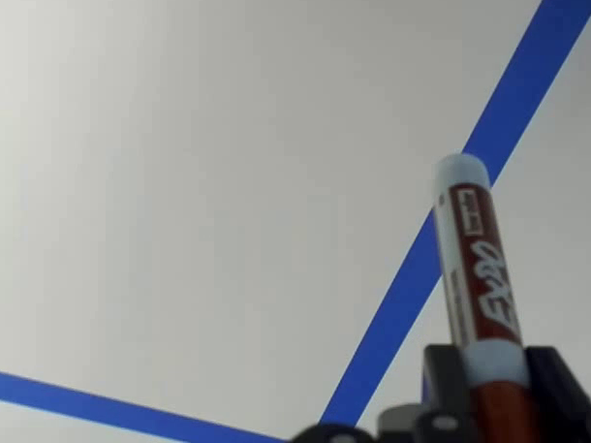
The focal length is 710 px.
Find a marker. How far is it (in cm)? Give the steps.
Position in the image: (481, 304)
Opposite edges: (453, 344), (520, 329)
Apparent size = sqrt((520 - 453)**2 + (344 - 329)**2) = 69 px
Physical size ~ 1.6 cm
Distance = focal length * physical size / apparent size = 710 * 1.6 / 69 = 16.5 cm
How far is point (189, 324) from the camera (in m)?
0.407
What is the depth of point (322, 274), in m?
0.391
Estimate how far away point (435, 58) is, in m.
0.323
